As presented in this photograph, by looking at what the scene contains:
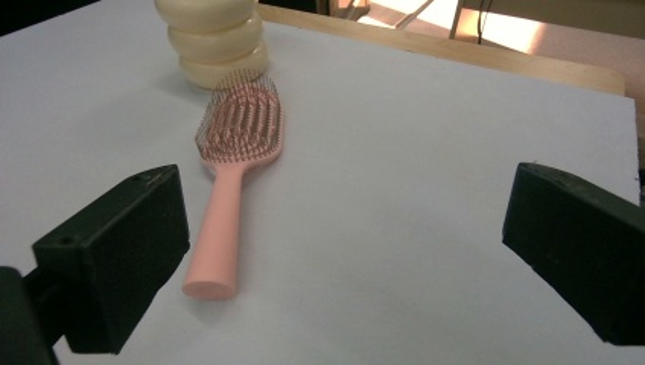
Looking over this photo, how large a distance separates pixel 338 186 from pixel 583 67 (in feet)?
1.210

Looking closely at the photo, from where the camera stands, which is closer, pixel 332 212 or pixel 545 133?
pixel 332 212

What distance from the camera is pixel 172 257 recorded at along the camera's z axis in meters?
0.084

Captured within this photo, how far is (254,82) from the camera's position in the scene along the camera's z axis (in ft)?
1.231

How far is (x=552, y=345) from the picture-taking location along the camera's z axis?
0.179 meters

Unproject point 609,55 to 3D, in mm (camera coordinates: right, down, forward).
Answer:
(1465, -651, 1669)

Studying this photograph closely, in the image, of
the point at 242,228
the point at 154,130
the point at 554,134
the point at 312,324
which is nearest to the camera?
the point at 312,324

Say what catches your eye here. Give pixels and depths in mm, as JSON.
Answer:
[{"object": "cup", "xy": [212, 40], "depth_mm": 327}]

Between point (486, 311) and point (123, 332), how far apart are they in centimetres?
19.3

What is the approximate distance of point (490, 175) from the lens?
0.266 metres

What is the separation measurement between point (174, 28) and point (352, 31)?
0.271m

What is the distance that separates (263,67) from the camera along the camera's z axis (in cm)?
38.3

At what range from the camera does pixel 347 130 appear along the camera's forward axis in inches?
12.41

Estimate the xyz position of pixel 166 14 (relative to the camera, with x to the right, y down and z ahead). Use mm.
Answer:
(-151, -165, 319)

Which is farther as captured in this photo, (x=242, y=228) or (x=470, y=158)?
(x=470, y=158)

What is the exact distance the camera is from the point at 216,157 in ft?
0.891

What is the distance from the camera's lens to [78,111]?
0.359 meters

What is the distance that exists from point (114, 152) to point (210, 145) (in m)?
0.101
